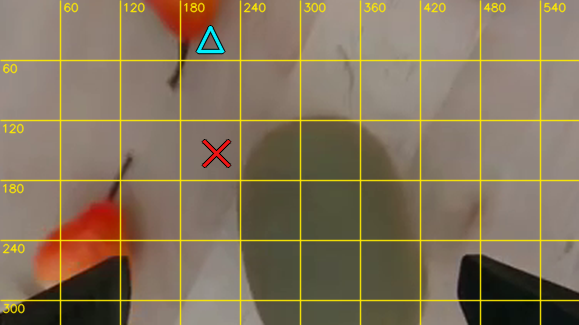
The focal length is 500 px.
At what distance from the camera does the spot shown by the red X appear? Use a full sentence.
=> The spot shown by the red X is at a depth of 0.162 metres.
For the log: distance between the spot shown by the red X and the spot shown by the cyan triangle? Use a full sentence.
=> A straight line from the spot shown by the red X to the spot shown by the cyan triangle would be 0.036 metres long.
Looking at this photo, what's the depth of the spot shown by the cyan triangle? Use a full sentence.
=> Relative to the camera, the spot shown by the cyan triangle sits at a depth of 0.157 metres.
